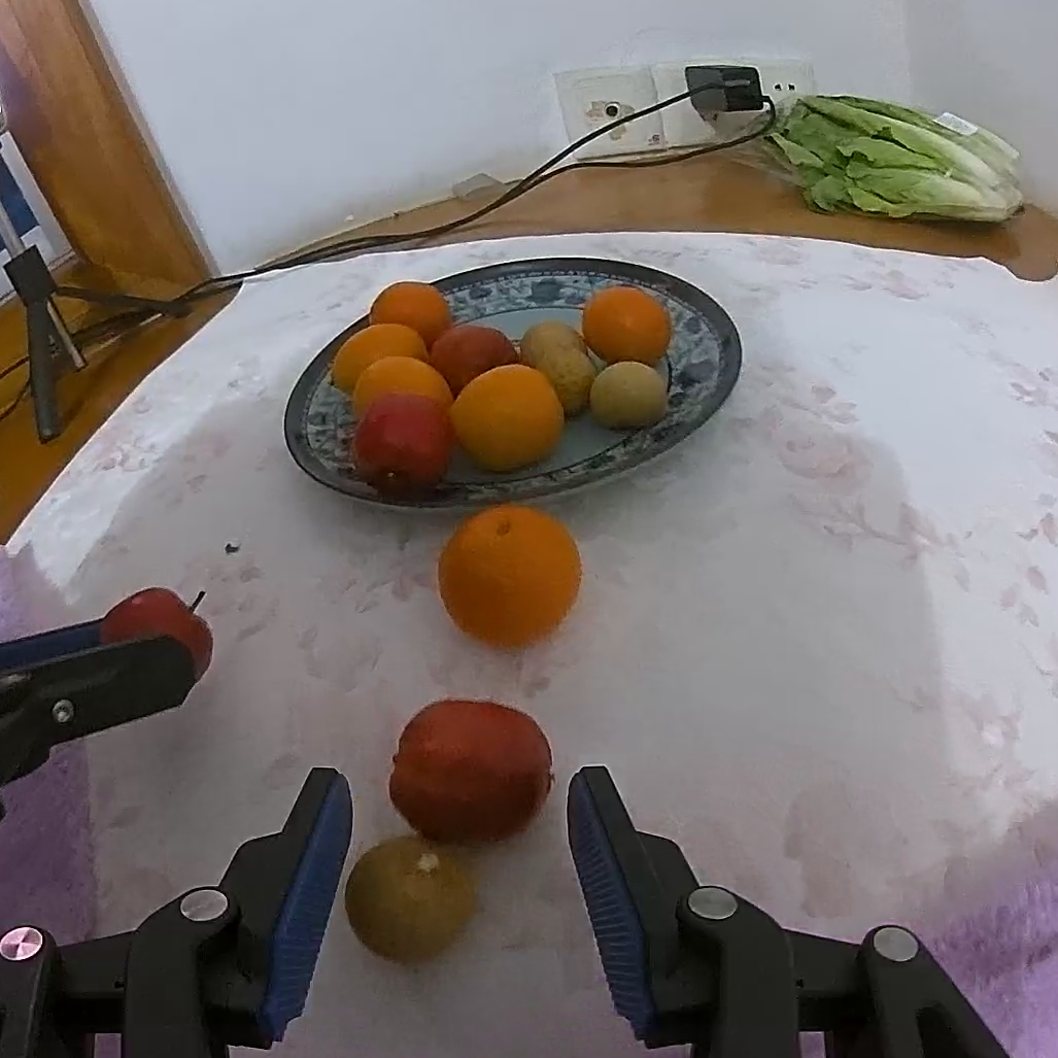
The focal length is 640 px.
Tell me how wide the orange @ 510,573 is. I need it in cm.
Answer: 3.4 centimetres
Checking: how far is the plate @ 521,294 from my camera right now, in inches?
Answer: 10.7 inches
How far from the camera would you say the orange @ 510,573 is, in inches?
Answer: 5.8 inches
